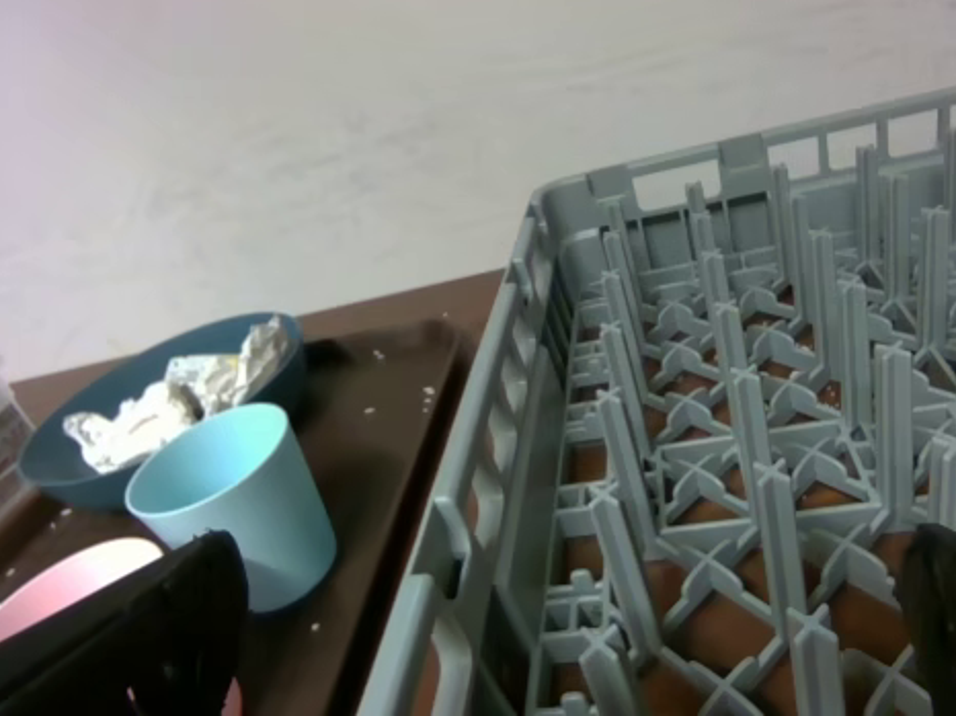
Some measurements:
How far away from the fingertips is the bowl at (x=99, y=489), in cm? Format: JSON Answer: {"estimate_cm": 43.2}
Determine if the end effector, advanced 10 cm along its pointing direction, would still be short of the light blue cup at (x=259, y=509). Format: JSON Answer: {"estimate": true}
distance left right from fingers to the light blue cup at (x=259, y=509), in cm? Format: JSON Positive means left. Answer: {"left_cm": 13.7}
